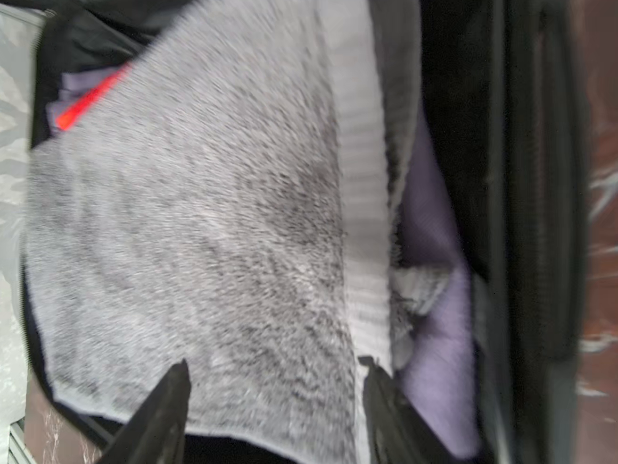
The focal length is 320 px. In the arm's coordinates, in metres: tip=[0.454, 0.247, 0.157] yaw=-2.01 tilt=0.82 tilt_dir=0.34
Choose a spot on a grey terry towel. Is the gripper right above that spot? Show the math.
Grey terry towel: at (212, 210)
Where the gripper would land: (325, 341)
Gap right in the image ≈ -0.063 m
Gap up in the image ≈ 0.049 m
Image right, in the arm's axes = (cos(yaw), sin(yaw)) = (cos(-2.01), sin(-2.01)) = (-0.425, -0.905)
Image up, in the arm's axes = (-sin(yaw), cos(yaw)) = (0.905, -0.425)
Move = gap right × image right + gap up × image up = -0.063 × (-0.425, -0.905) + 0.049 × (0.905, -0.425) = (0.071, 0.036) m
Goal = tip + move = (0.454, 0.247) + (0.071, 0.036) = (0.525, 0.283) m
Length of the move = √(0.071² + 0.036²) = 0.080 m
Lined up (within 0.02 m)? 0.080 ≥ 0.02, so no
